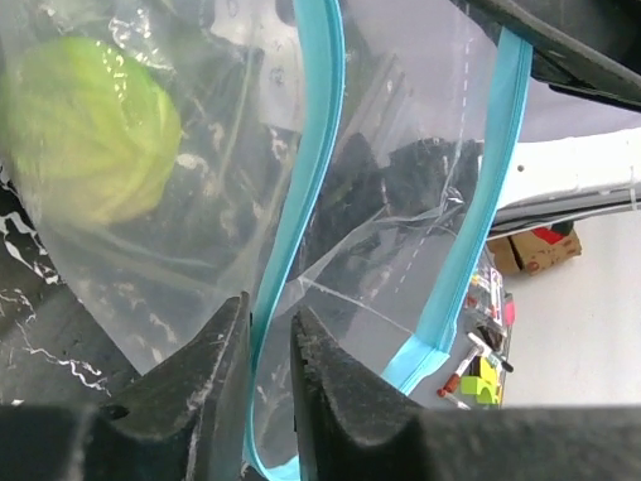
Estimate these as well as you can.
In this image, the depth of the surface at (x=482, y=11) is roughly 0.17 meters.
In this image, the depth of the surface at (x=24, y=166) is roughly 0.28 meters.
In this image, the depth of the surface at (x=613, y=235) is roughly 3.14 meters.
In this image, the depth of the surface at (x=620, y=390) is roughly 2.48 meters.
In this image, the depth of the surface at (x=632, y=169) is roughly 0.51 meters.
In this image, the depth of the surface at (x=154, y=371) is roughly 0.09 meters.
